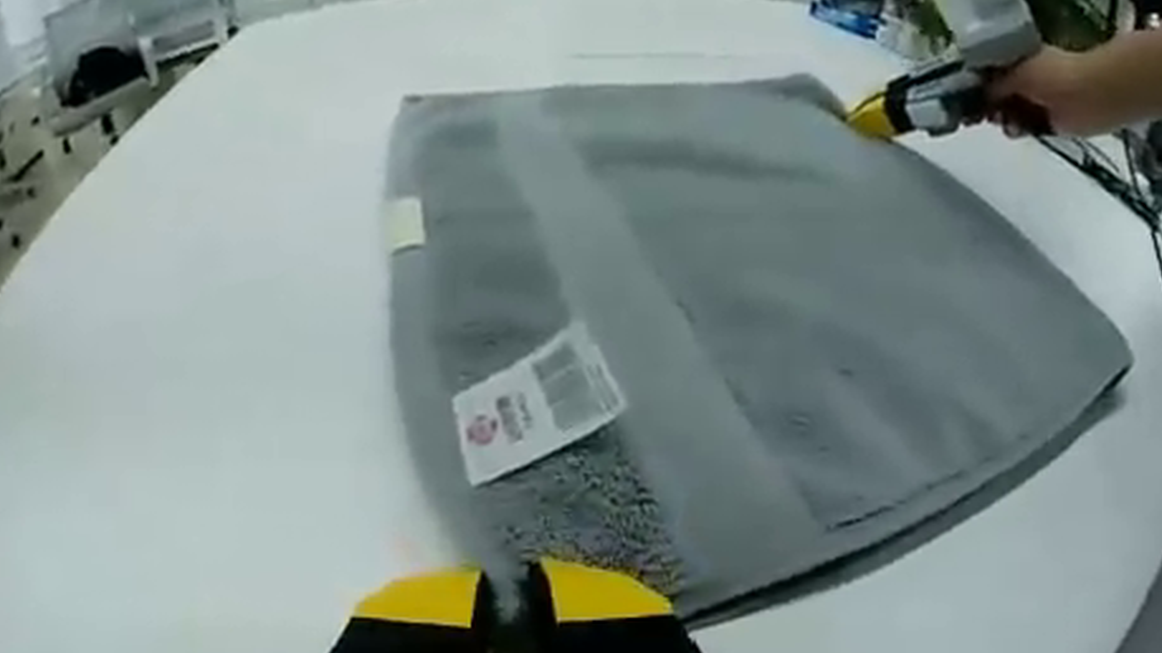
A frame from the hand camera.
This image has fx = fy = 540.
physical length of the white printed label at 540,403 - 0.051 m
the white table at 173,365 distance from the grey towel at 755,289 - 0.234 m
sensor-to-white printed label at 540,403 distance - 0.159 m
